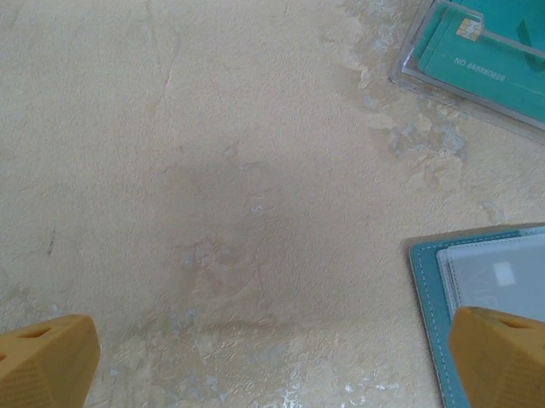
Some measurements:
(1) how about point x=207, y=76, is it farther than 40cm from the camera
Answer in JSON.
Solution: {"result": false}
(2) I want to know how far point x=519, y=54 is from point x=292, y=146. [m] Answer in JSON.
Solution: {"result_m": 0.127}
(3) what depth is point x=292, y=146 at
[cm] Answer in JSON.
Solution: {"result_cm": 19.8}
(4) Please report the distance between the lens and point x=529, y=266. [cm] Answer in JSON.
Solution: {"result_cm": 17.4}
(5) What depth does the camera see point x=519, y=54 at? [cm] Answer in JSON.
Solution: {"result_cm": 18.4}
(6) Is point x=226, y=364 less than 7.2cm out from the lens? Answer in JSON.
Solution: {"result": false}
